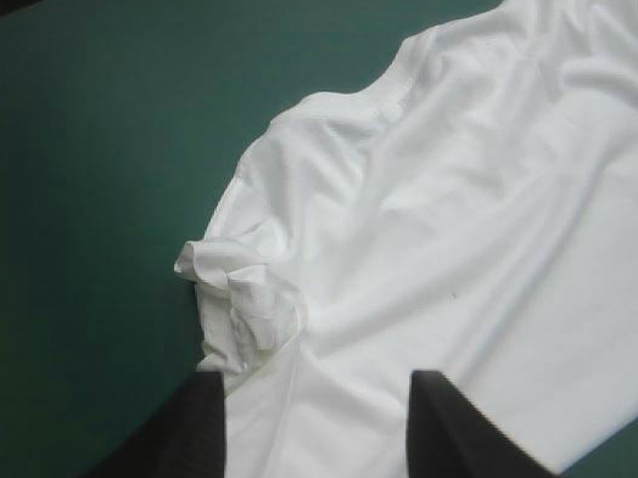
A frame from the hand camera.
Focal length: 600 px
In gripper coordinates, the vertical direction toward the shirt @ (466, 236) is down.
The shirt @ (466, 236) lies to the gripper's right.
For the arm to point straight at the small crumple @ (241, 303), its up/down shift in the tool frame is 0.079 m down.
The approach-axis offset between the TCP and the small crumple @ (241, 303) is 0.217 m.
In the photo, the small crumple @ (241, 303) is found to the left of the gripper.
